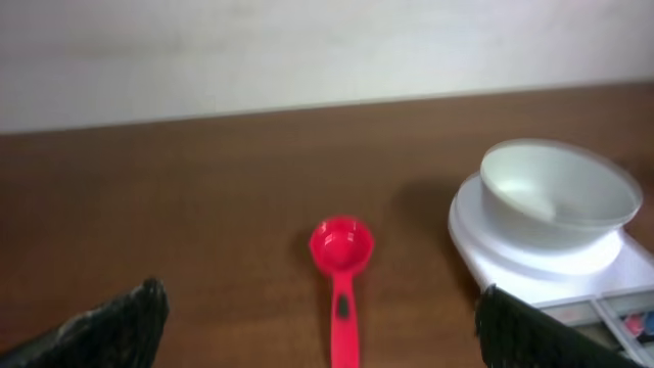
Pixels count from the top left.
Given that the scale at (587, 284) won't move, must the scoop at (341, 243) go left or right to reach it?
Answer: Right.
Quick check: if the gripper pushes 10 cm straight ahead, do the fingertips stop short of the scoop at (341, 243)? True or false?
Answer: True.
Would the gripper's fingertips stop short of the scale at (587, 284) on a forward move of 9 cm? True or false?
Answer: True.
